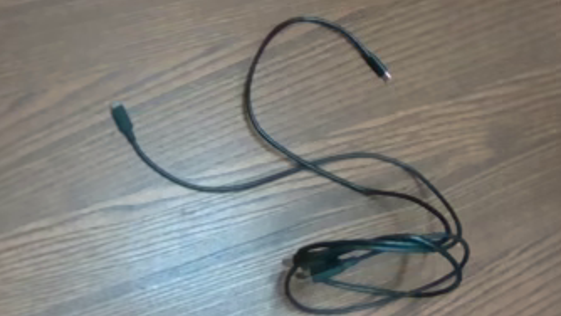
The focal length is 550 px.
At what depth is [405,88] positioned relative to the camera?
575 mm

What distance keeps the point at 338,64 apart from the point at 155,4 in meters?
0.191

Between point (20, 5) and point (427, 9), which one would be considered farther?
point (427, 9)

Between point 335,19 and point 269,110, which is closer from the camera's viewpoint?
point 269,110

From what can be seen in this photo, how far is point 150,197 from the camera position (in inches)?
18.69

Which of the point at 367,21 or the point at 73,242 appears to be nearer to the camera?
the point at 73,242

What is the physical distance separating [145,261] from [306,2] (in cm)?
31.3

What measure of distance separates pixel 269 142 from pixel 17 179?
0.227m

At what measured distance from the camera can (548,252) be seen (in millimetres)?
547

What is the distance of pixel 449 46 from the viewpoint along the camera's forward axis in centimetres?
60.6

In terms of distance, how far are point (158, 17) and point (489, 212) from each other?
375mm

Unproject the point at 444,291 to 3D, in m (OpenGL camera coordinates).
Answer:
(0.144, -0.119, -0.488)

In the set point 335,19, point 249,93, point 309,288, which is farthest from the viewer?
point 335,19

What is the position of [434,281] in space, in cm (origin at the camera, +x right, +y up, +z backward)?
(14.1, -11.4, -50.8)

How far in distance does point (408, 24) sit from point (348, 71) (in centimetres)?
9.4

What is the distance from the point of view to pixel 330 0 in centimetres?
59.1

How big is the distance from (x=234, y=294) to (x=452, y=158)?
0.848ft

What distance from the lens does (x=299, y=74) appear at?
1.812ft

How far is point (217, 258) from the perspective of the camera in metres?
0.470

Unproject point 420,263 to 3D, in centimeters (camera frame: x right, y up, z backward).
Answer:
(12.9, -9.8, -51.3)

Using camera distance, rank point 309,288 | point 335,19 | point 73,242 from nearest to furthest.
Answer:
point 73,242, point 309,288, point 335,19

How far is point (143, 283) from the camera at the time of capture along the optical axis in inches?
17.63

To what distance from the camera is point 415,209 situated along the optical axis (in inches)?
20.88
